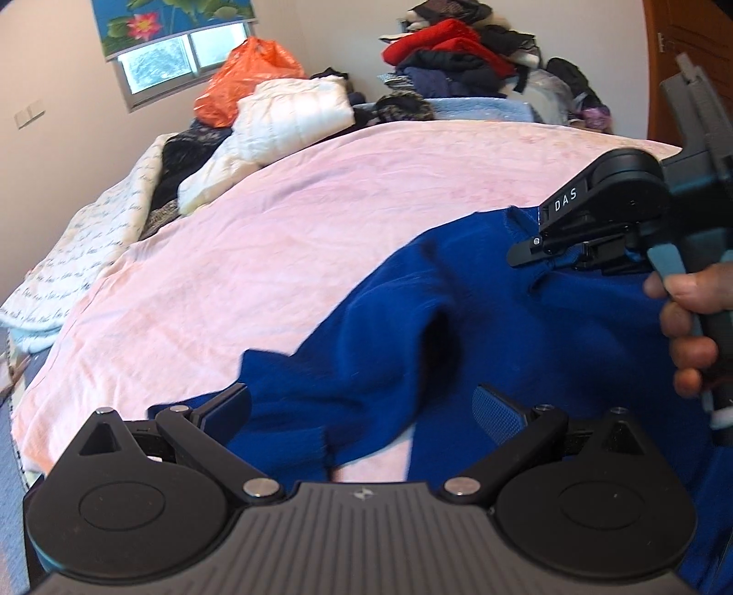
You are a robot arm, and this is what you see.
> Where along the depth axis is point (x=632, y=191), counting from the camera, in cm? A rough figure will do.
Roughly 12 centimeters.
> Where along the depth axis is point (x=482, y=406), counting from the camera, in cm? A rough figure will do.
I'd say 12 centimeters.
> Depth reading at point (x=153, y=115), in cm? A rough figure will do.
Point (x=153, y=115) sits about 152 centimeters away.
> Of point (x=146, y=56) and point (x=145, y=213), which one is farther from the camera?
Point (x=146, y=56) lies farther out.
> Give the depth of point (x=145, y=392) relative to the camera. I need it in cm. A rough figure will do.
Maybe 25 centimeters.
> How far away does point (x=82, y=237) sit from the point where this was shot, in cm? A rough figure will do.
I'd say 67 centimeters.
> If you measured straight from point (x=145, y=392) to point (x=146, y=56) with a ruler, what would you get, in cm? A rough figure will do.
222 centimeters or so.
